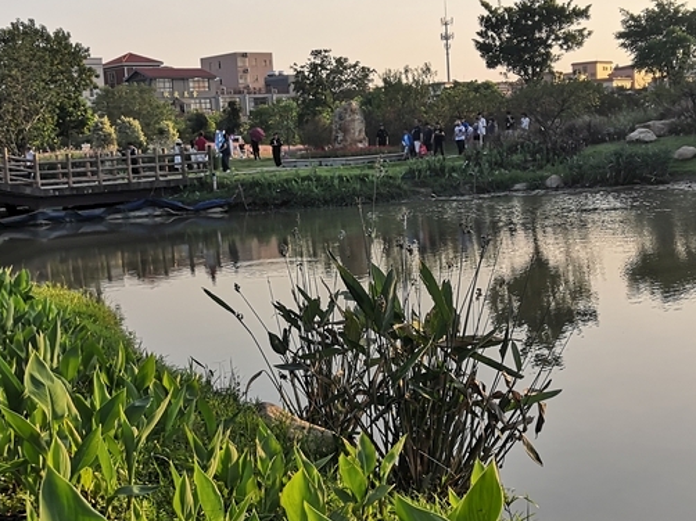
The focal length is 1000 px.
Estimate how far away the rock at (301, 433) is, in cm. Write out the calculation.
Opposite edges: (262, 401), (330, 454)
Physical size ≈ 34.2 cm
Size in pixels = sqrt((330 - 262)^2 + (454 - 401)^2) = 86 px
Distance = focal length * physical size / size in pixels = 1000 * 34.2 / 86 = 397.7 cm
